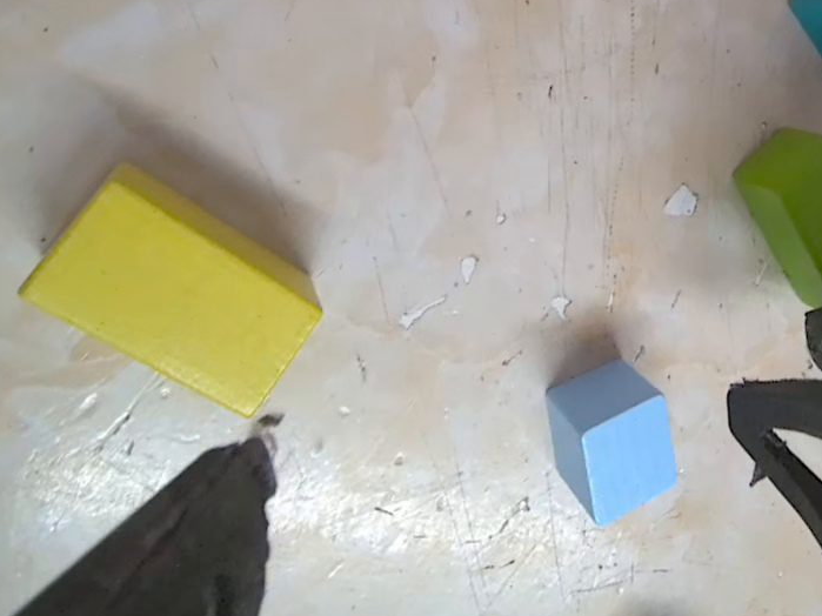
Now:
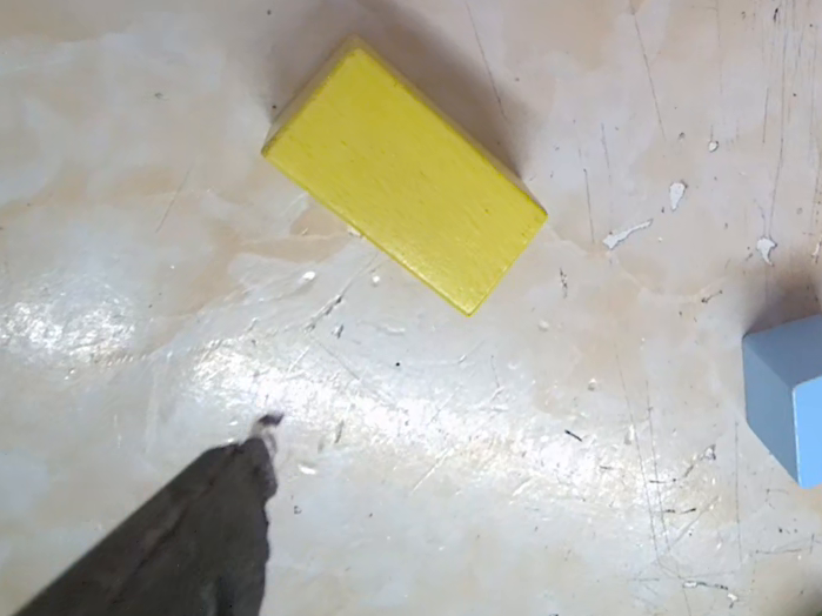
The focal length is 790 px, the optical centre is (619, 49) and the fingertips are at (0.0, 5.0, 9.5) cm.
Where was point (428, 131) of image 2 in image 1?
[191, 248]
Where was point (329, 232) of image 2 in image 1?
[109, 354]
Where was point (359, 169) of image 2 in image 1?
[122, 295]
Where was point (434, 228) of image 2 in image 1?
[205, 340]
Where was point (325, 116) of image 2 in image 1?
[82, 249]
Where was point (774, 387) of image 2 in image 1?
[570, 436]
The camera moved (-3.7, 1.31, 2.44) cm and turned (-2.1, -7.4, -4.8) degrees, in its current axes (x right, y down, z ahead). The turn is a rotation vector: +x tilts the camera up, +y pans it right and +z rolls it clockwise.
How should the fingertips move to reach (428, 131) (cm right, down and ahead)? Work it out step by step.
Match in image 1: (191, 248)
Lens distortion: small
Corrected for the turn = (191, 248) rotated by (2.1, 7.4, 4.8) degrees = (305, 177)
Shift in x = 305 - 428 = -123 px
Pixels from centre = 305 - 619 = -314 px
Depth = (focal length · move right - pixels from centre · move ahead) / shift = (790 · (-3.7) - (-314) · 2.44) / (-123) = (-2923 - (-766.16)) / (-123) = -2156.84 / (-123) = 17.5 cm
Right of the camera = (x - centre x) · depth / focal length = (428 - 619) · 17.5 / 790 = -4.2 cm
Down from the camera = (y - centre y) · depth / focal length = (131 - 49) · 17.5 / 790 = 1.8 cm
Offset = (right, down, depth) - fingertips = (-4.2, 1.8, 17.5) - (0.0, 5.0, 9.5) = (-4.2, -3.2, 8.0) cm
Between the fingers? no
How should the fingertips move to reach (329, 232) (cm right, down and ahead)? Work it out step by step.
Match in image 1: (109, 354)
Lens distortion: small
Corrected for the turn = (109, 354) rotated by (2.1, 7.4, 4.8) degrees = (228, 265)
Shift in x = 228 - 329 = -101 px
Pixels from centre = 228 - 619 = -391 px
Depth = (focal length · move right - pixels from centre · move ahead) / shift = (790 · (-3.7) - (-391) · 2.44) / (-101) = (-2923 - (-954.04)) / (-101) = -1968.96 / (-101) = 19.5 cm
Right of the camera ≈ -7.2 cm
Down from the camera ≈ 4.2 cm
Offset = (right, down, depth) - fingertips = (-7.2, 4.2, 19.5) - (0.0, 5.0, 9.5) = (-7.2, -0.8, 10.0) cm
Between the fingers? no
